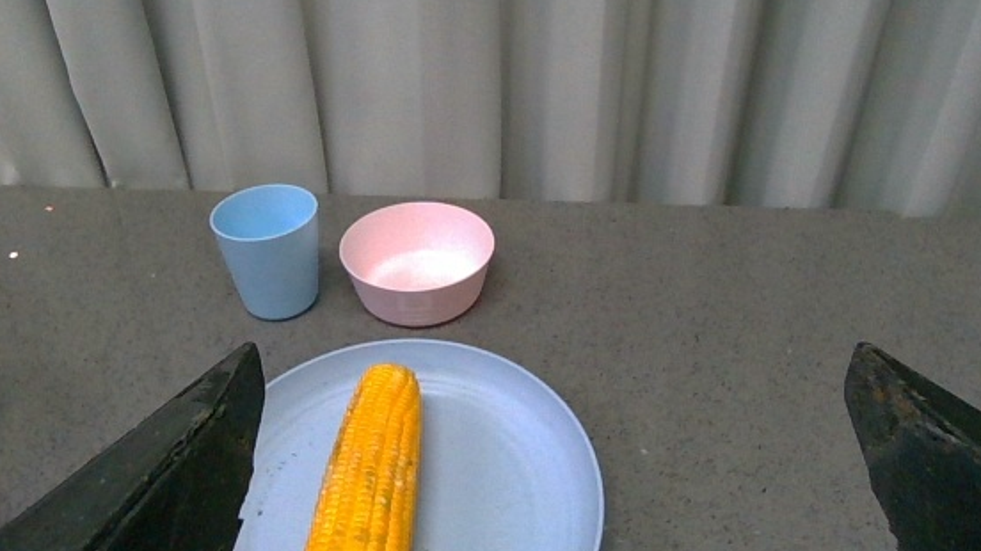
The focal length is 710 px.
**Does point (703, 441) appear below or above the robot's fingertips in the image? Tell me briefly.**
Point (703, 441) appears below the robot's fingertips in the image.

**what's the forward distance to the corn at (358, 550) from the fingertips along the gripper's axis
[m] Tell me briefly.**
About 0.122 m.

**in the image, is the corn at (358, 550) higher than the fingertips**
No.

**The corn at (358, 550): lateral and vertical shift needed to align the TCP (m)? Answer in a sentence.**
The move is 0.065 m to the left and 0.227 m down.

